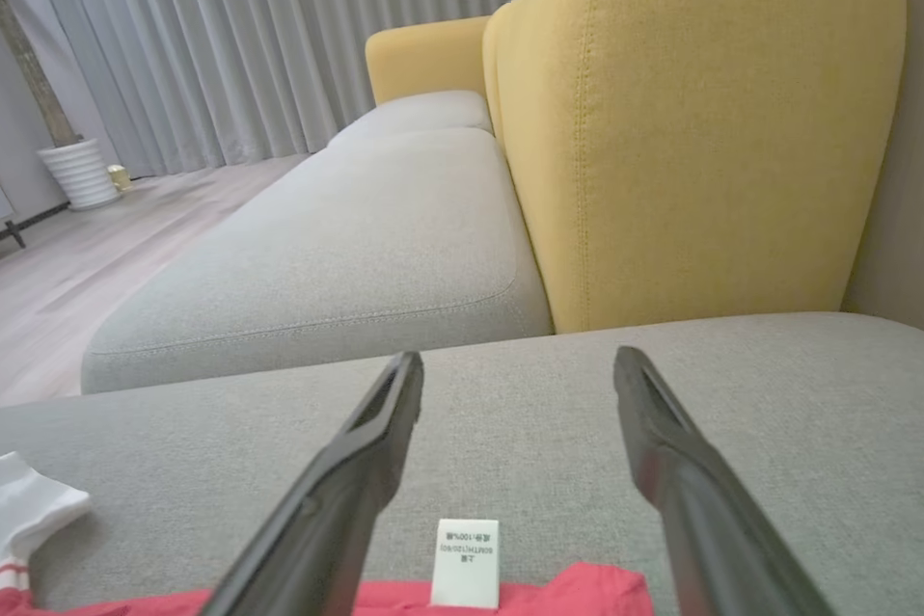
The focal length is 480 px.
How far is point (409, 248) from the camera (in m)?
0.603
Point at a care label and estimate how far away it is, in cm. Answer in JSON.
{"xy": [465, 549], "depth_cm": 19.7}
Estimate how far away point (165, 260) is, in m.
1.779
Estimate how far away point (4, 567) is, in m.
0.202
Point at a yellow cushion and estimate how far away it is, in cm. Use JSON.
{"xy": [693, 133], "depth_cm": 38.7}
